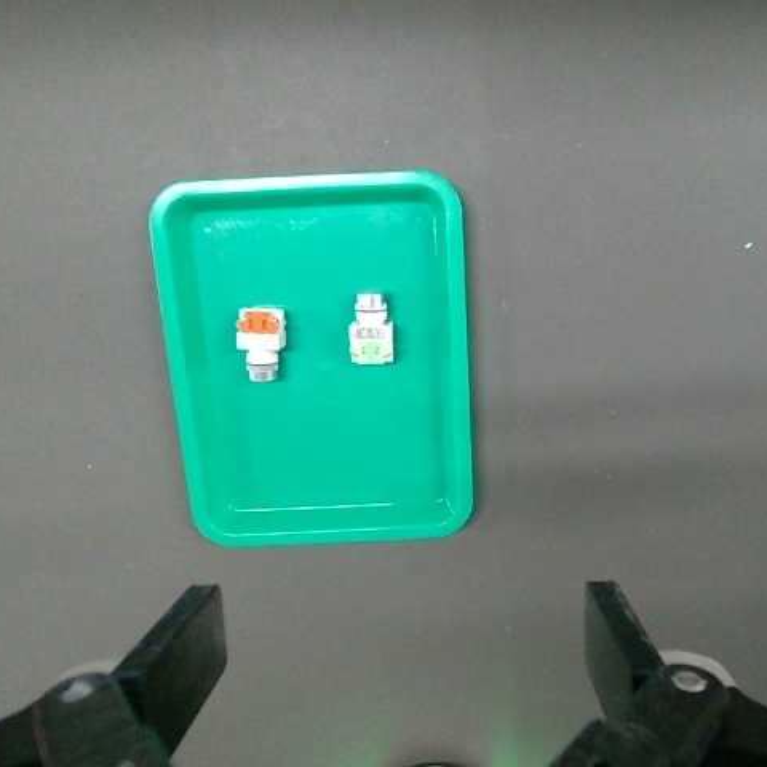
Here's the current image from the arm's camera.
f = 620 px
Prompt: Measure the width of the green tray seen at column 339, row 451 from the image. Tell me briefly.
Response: Best guess: 264 mm.

